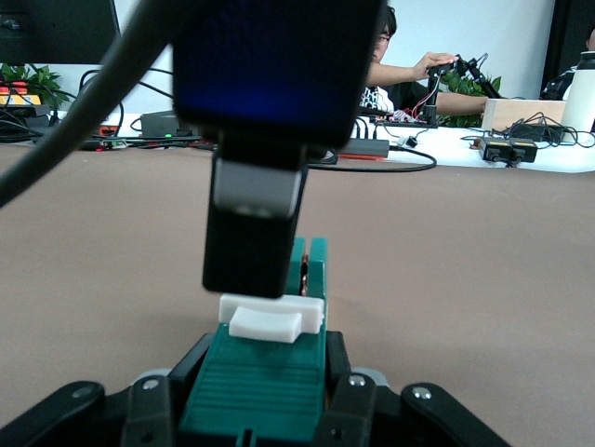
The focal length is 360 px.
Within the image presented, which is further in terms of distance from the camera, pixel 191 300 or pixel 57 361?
pixel 191 300

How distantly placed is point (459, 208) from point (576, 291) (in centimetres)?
16.8

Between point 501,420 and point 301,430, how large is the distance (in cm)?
9.1

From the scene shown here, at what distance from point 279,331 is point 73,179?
17.76 inches

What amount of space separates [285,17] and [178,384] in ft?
0.36

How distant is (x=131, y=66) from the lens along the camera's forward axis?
0.252 feet

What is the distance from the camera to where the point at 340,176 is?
0.51 meters

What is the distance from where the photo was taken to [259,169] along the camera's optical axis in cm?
9.6

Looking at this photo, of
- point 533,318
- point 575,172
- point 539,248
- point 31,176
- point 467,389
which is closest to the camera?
point 31,176

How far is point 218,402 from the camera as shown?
0.374ft

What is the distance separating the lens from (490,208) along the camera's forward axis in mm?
394

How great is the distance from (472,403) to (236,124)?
14.9 cm

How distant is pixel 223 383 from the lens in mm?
120

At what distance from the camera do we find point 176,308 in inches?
8.24

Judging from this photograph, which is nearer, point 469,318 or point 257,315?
point 257,315

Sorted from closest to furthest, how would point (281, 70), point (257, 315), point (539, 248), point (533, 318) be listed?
point (281, 70), point (257, 315), point (533, 318), point (539, 248)

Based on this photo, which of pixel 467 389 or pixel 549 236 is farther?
pixel 549 236

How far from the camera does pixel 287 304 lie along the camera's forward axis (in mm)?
133

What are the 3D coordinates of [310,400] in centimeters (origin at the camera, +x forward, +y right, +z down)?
(11.6, 0.3, 5.6)

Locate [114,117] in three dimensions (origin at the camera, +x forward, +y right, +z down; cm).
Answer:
(87.8, -45.5, -26.9)

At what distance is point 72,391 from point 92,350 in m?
0.07

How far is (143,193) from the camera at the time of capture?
410 millimetres

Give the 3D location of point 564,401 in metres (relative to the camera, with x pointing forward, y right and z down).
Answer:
(0.154, 0.114, 0.075)
